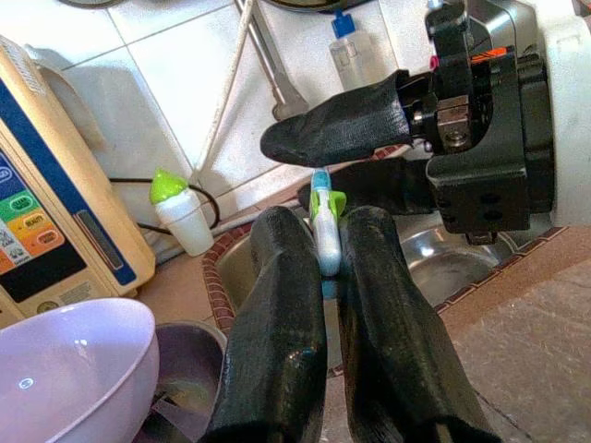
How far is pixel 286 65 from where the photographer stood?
57.7 cm

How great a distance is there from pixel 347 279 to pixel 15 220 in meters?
0.39

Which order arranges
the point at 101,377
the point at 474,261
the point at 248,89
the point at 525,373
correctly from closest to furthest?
the point at 525,373 → the point at 101,377 → the point at 474,261 → the point at 248,89

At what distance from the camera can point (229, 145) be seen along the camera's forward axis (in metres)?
0.57

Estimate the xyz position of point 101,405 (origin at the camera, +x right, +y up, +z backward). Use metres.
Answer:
(-0.090, -0.083, -0.169)

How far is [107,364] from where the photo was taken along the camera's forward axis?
25.4cm

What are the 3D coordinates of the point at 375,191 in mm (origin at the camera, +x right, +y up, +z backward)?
(35, 14, -167)

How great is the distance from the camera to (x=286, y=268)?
0.07 m

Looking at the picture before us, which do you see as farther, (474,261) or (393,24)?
(393,24)

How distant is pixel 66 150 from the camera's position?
14.09 inches

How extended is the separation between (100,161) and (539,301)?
1.735 feet

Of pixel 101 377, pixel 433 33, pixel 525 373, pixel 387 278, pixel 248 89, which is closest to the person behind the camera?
pixel 387 278

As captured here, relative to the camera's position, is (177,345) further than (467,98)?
Yes

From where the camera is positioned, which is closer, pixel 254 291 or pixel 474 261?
pixel 254 291

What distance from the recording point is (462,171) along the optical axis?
0.11 metres

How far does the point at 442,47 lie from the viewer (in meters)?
0.12

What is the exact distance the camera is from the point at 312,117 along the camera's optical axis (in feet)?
0.50

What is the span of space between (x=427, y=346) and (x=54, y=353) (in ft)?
0.92

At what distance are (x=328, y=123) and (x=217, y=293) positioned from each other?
26.7 cm

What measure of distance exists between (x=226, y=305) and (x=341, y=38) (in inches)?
17.22

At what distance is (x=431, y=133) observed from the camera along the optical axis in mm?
124

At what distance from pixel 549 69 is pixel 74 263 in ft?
1.35

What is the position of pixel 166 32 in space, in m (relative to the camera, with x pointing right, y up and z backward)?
(-0.181, 0.264, -0.510)
